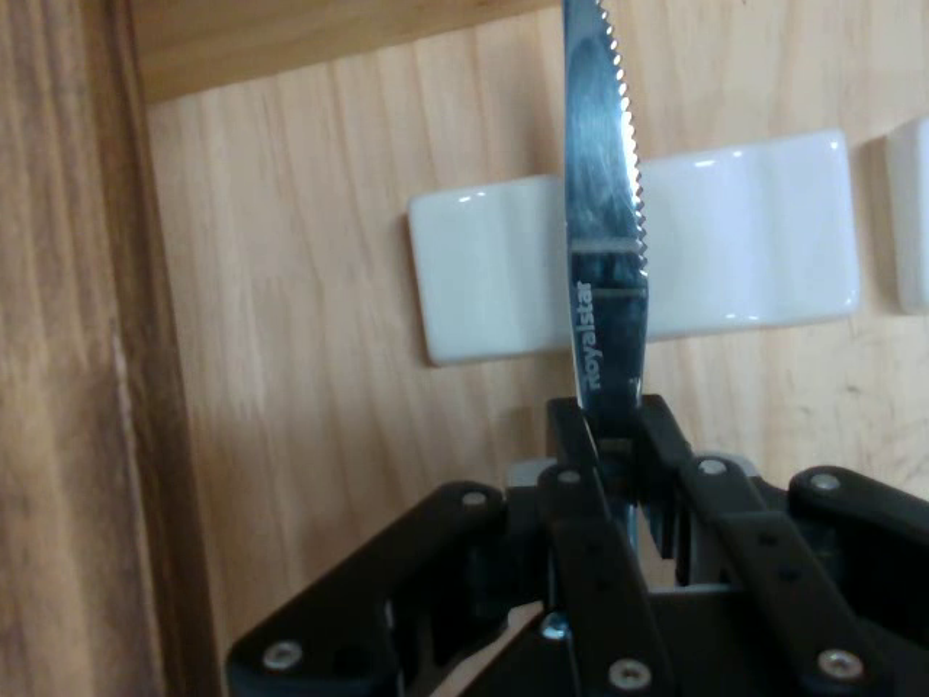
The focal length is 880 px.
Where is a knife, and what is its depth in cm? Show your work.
Pixel: (607, 279)
Endpoints: (566, 221), (643, 218)
Span in pixels = sqrt((643 - 566)**2 + (221 - 218)**2) = 77 px
Actual span ~ 1.6 cm
Depth = focal length * actual span / span in pixels = 880 * 1.6 / 77 = 18.3 cm
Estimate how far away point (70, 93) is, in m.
0.14
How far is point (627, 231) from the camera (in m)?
0.18
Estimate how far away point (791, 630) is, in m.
0.10
